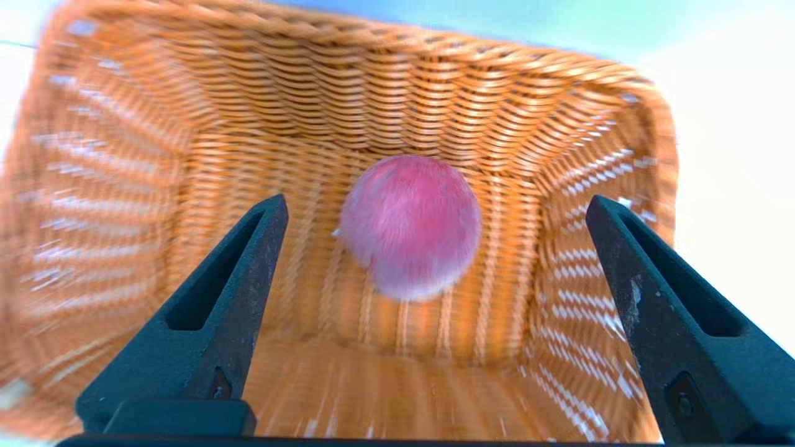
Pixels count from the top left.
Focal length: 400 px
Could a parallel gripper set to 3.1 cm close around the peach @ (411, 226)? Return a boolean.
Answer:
false
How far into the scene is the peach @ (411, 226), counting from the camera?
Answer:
0.189 m
